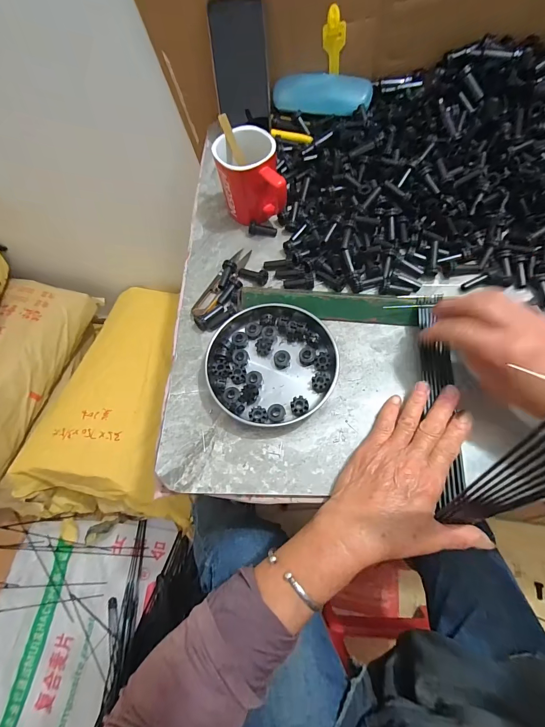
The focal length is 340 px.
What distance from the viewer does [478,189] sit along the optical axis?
42.4 cm

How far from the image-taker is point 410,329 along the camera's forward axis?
0.385 meters

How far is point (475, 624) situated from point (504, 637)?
32 millimetres

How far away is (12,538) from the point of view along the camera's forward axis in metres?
1.149

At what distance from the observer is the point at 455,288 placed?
0.404m

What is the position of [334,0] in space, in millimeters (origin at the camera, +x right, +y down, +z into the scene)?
(87, -507, 470)

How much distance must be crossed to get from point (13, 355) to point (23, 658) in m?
0.915

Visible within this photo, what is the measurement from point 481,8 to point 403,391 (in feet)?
1.862

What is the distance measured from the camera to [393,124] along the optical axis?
46.8 centimetres

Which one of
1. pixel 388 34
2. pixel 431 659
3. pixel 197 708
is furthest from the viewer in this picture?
pixel 388 34

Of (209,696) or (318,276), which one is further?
(318,276)

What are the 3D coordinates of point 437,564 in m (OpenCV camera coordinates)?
(0.256, 0.314, 0.523)

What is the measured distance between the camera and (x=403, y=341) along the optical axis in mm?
382

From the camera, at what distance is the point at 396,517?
0.277 metres

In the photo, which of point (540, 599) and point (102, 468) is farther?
point (540, 599)

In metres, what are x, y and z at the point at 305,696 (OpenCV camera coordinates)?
(0.035, 0.358, 0.362)

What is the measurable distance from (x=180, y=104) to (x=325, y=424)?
59.8cm

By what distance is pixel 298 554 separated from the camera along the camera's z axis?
27.9 centimetres

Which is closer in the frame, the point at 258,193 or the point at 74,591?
the point at 258,193

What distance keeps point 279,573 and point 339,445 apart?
0.419ft

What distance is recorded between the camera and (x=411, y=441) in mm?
315

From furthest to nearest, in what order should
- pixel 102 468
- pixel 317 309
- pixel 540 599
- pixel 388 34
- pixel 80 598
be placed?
pixel 80 598 > pixel 540 599 > pixel 102 468 > pixel 388 34 > pixel 317 309

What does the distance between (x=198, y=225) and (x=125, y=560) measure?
1042 millimetres
